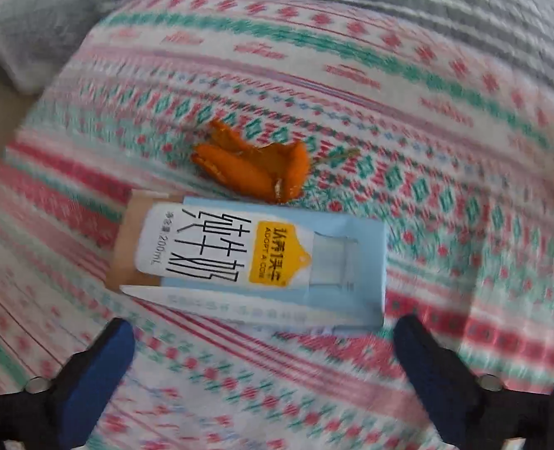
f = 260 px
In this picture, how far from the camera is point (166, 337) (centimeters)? 14.0 centimeters
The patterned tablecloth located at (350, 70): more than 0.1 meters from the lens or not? Yes
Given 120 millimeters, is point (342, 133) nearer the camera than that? No
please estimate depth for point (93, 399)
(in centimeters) 6.2 centimeters
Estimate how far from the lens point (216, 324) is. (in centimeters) 14.2 centimeters
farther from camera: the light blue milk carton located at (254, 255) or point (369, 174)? Point (369, 174)
